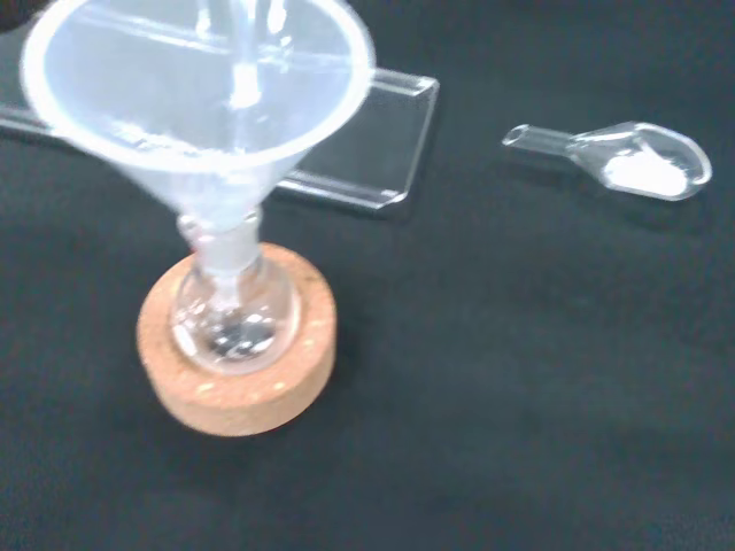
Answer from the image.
The spot at [586, 534] has a depth from the camera of 275 mm.
The depth of the spot at [454, 30] is 450 mm.
Of the spot at [524, 476] and the spot at [439, 38], the shallower in depth is the spot at [524, 476].
Measured from the camera, the spot at [649, 266] is 352 mm away.
